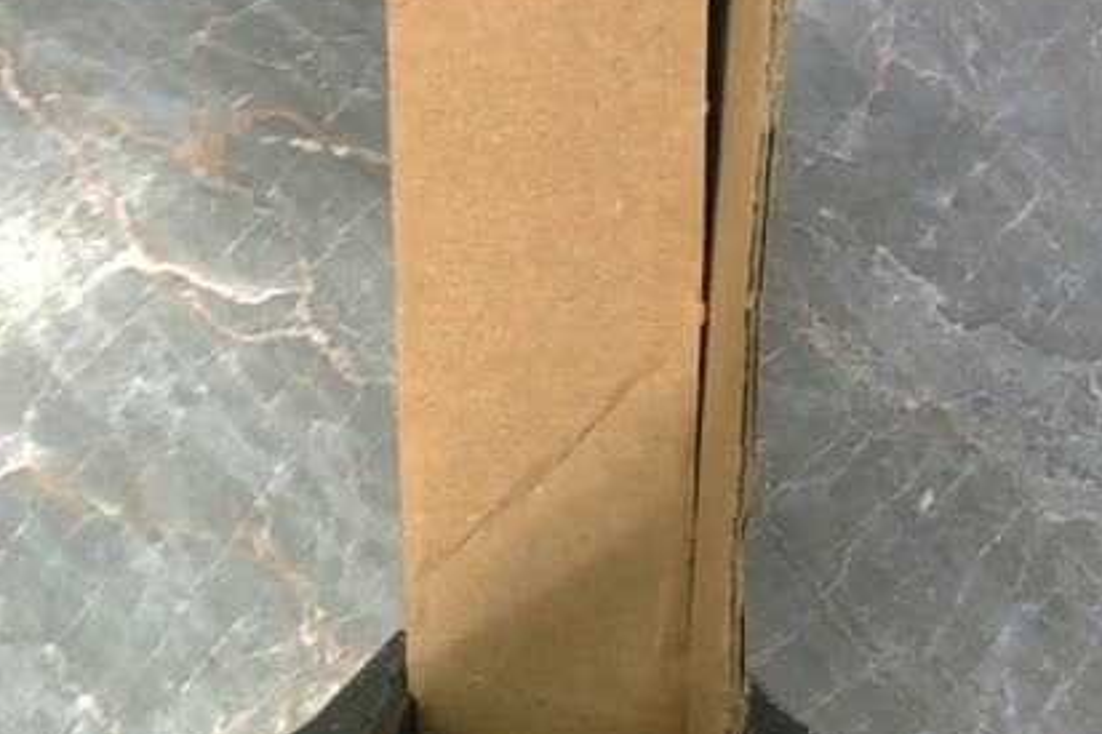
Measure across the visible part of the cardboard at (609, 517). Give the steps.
Actual size: about 3.3 cm
Opposite edges: (404, 517), (737, 517)
Apparent size = 737 - 404 = 333 px
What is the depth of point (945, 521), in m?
0.28
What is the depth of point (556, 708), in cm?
11.6
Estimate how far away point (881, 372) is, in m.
0.27
